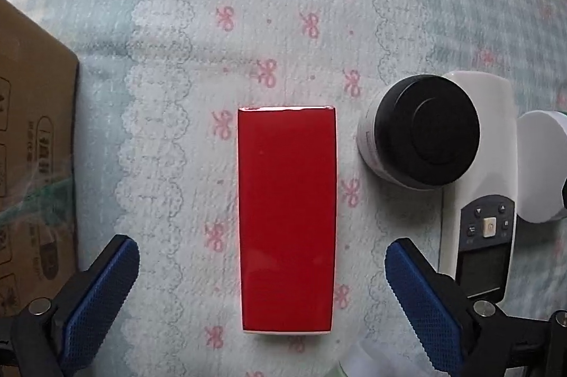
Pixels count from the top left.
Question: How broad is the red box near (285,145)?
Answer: roughly 1.6 inches

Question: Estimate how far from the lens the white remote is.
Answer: roughly 6.2 inches

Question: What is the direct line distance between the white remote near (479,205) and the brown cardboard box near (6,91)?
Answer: roughly 9.6 inches

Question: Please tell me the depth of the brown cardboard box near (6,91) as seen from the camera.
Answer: roughly 4.0 inches

